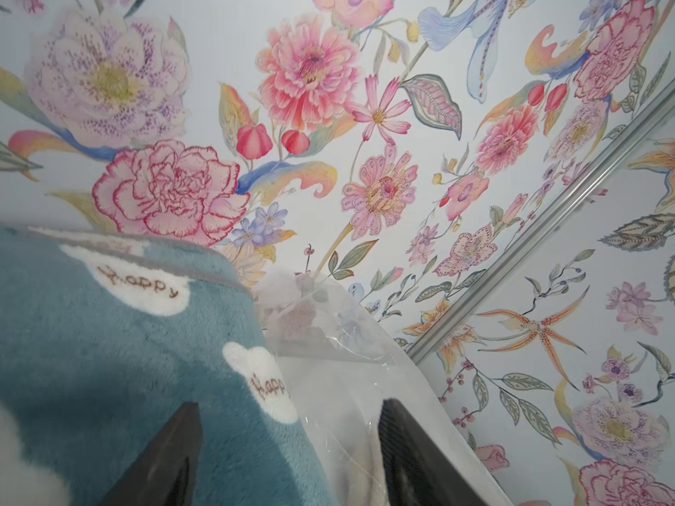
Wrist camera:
Checking the point at x=8, y=397 against the point at x=560, y=240, the farther from the camera turns out to be the point at x=560, y=240.
Checking the point at x=326, y=281 against the point at x=306, y=208, the farther from the camera turns out to be the point at x=326, y=281.
Checking the point at x=283, y=268 against the point at x=540, y=235, the farther from the camera turns out to be the point at x=540, y=235.
From the viewpoint of this photo, the point at x=163, y=505 is 0.069 metres away.
From the point at x=306, y=208 to the point at x=163, y=505 it is 0.381 metres.
Between the point at x=540, y=235 and the point at x=8, y=397, the distance is 0.931 metres.
